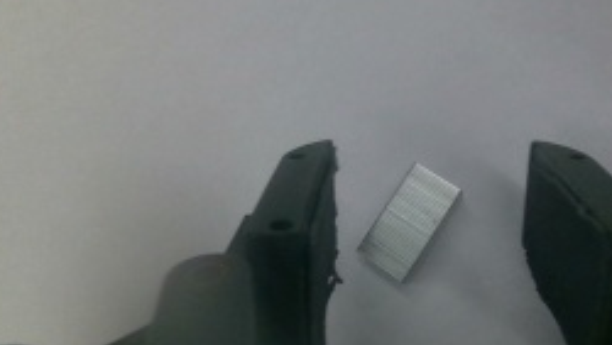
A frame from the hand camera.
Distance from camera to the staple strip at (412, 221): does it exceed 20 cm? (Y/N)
N

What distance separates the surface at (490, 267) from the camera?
11.6 cm

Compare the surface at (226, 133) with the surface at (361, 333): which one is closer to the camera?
the surface at (361, 333)

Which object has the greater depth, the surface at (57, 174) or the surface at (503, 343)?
the surface at (57, 174)

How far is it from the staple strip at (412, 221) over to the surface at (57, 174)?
9.7 cm

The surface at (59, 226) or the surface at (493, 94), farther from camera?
the surface at (59, 226)

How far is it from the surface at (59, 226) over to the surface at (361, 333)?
8.5 cm

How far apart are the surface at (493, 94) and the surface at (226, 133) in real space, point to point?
6.9 cm

